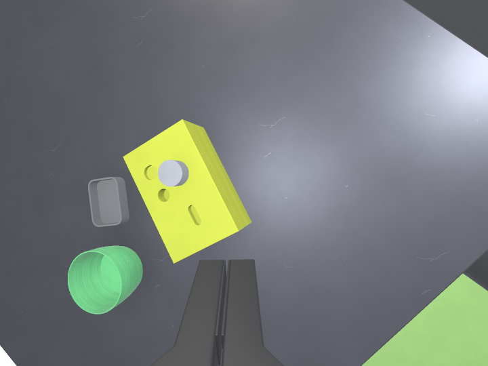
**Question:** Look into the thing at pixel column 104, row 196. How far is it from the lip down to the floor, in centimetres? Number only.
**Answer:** 1.4

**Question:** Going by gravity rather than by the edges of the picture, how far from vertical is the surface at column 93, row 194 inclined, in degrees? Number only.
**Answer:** 2

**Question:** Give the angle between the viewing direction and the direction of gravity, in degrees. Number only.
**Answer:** 15

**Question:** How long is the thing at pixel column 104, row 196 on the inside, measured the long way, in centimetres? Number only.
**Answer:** 6.1

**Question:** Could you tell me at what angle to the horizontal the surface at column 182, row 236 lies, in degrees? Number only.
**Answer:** 0

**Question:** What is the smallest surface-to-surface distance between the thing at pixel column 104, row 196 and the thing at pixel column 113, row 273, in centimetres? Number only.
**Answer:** 2.7

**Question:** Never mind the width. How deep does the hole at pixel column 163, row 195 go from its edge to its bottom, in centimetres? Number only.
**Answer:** 1.3

